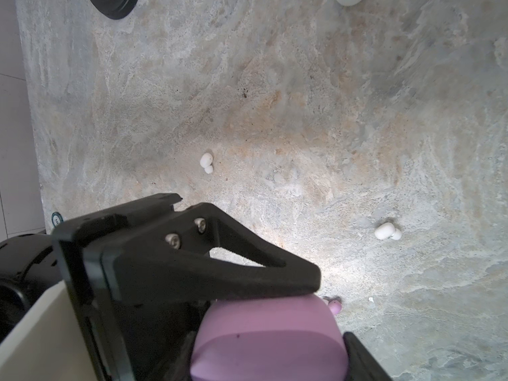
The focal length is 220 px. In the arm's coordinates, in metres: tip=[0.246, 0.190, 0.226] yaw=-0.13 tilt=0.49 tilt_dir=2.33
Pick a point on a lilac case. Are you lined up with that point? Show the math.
Lilac case: pixel (269, 343)
Spot straight below the gripper: (267, 341)
Error right in the image ≈ 0.007 m
Error up in the image ≈ 0.012 m
Image right, in the arm's axes = (cos(yaw), sin(yaw)) = (cos(-0.13), sin(-0.13)) = (0.992, -0.130)
Image up, in the arm's axes = (-sin(yaw), cos(yaw)) = (0.130, 0.992)
Move = error right * image right + error up * image up = 0.007 * (0.992, -0.130) + 0.012 * (0.130, 0.992) = (0.009, 0.011) m
Target = tip + move = (0.246, 0.190) + (0.009, 0.011) = (0.255, 0.201) m
Length of the move = sqrt(0.009^2 + 0.011^2) = 0.014 m
Lined up (within 0.02 m)? 0.014 < 0.02, so yes
